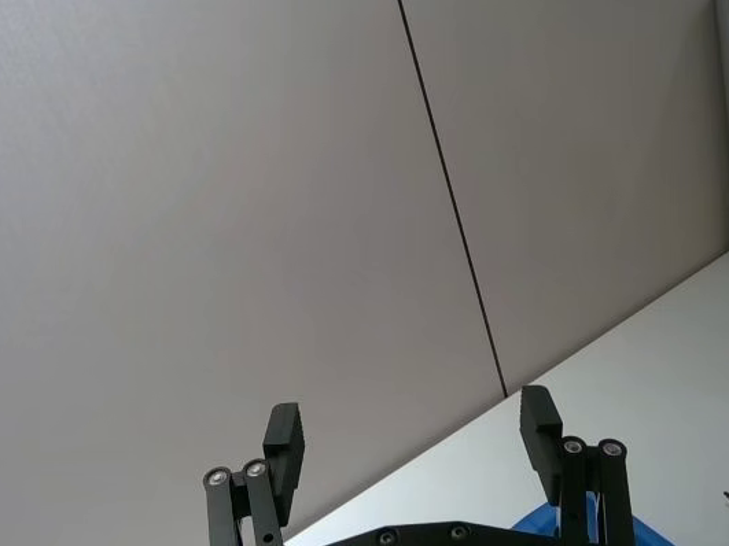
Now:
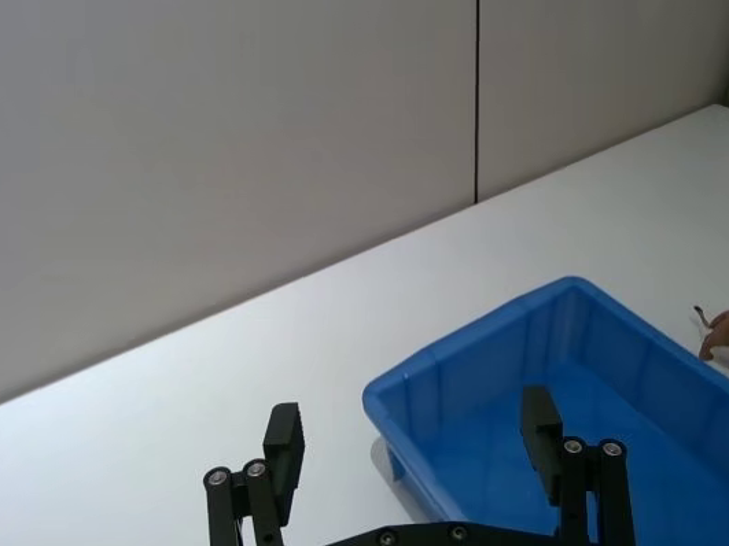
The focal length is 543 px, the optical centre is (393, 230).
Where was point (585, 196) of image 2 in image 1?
[609, 374]
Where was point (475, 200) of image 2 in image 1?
[505, 393]
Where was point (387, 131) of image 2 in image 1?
[404, 352]
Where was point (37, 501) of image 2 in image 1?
out of view
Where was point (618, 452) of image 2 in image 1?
on the gripper
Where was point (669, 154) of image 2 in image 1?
[689, 313]
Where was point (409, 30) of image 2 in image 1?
[406, 268]
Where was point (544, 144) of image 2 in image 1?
[561, 327]
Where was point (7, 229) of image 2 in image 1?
[91, 504]
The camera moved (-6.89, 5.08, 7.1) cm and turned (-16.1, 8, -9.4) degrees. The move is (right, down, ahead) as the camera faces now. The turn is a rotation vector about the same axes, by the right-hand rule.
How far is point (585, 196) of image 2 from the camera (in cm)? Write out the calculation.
Same point in image 1: (609, 374)
Lens distortion: small
With the camera's turn undone = (609, 374) rotated by (16.1, -8, 9.4) degrees = (507, 241)
Disparity in x = 507 − 585 = -78 px
Pixels from centre = 507 − 393 = 114 px
Depth = (focal length × move right − pixels from centre × move ahead) ÷ disparity = (543 × (-6.89) − 114 × 7.1) ÷ (-78) = (-3741.27 − 809.4) ÷ (-78) = -4550.67 ÷ (-78) = 58.3 cm
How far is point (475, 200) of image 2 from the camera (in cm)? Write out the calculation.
Same point in image 1: (505, 393)
Lens distortion: small
With the camera's turn undone = (505, 393) rotated by (16.1, -8, 9.4) degrees = (410, 244)
Disparity in x = 410 − 475 = -65 px
Pixels from centre = 410 − 393 = 17 px
Depth = (focal length × move right − pixels from centre × move ahead) ÷ disparity = (543 × (-6.89) − 17 × 7.1) ÷ (-65) = (-3741.27 − 120.7) ÷ (-65) = -3861.97 ÷ (-65) = 59.4 cm
